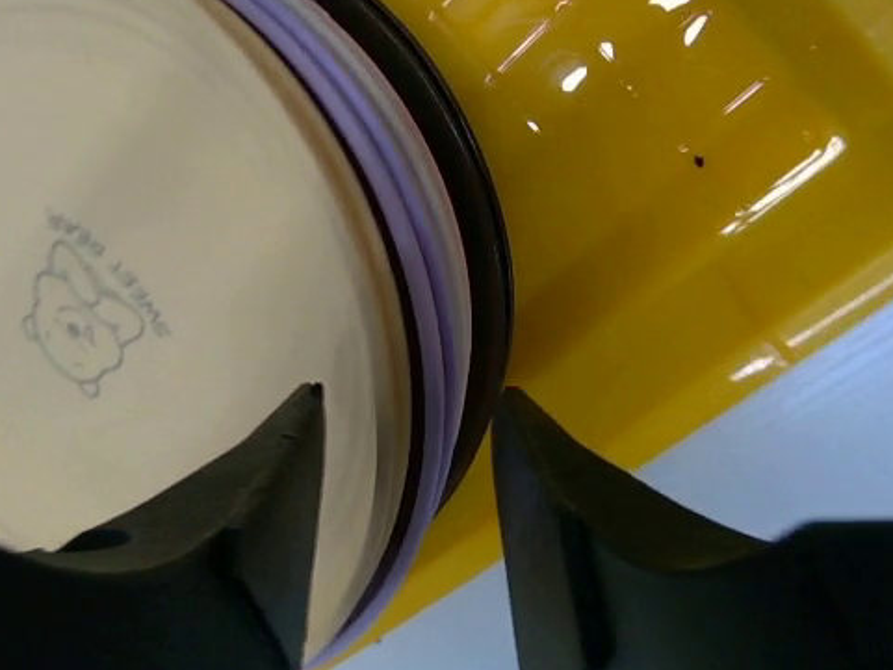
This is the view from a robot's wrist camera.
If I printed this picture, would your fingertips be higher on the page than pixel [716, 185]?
No.
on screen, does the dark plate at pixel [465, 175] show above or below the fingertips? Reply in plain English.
The dark plate at pixel [465, 175] appears above the fingertips in the photo.
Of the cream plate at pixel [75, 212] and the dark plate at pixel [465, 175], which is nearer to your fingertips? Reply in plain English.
Go with the dark plate.
